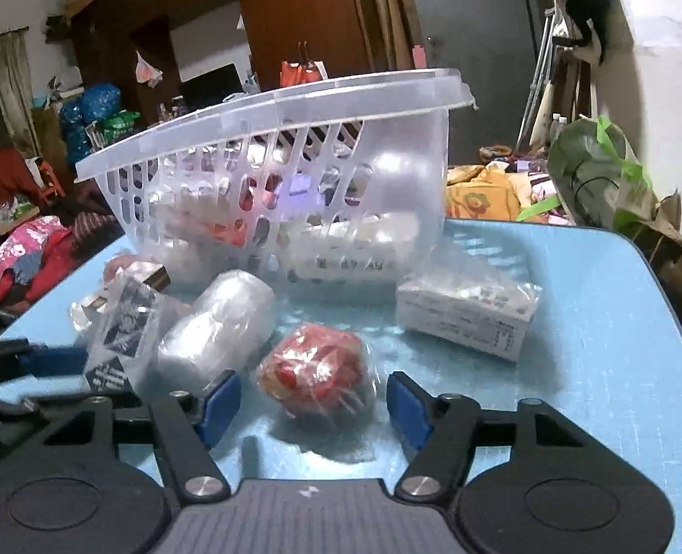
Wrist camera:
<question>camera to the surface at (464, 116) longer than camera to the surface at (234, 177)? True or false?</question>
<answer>True.</answer>
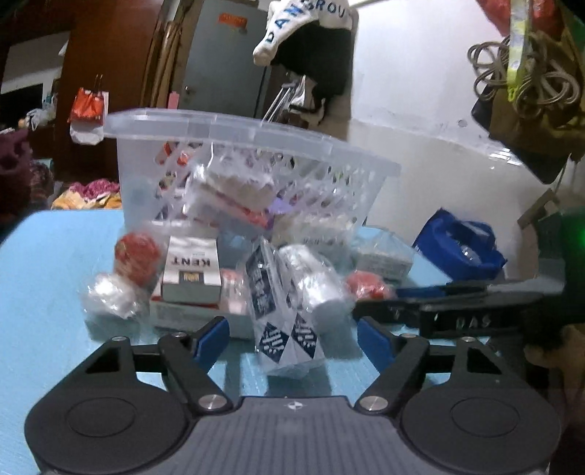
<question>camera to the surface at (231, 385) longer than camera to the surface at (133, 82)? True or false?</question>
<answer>False.</answer>
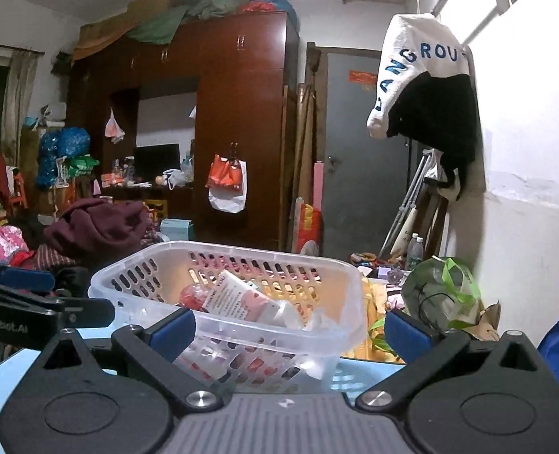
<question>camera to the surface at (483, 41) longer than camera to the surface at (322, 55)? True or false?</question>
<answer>False.</answer>
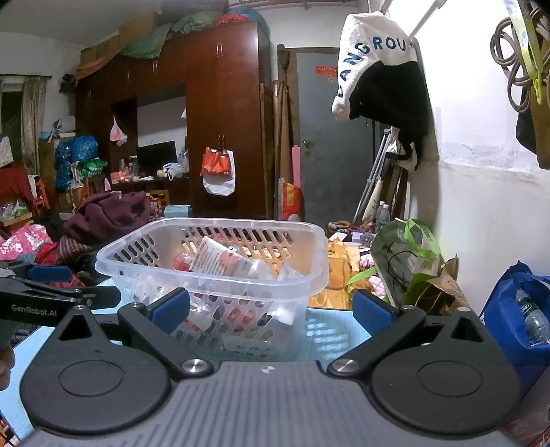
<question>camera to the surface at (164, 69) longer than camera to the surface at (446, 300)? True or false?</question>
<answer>True.</answer>
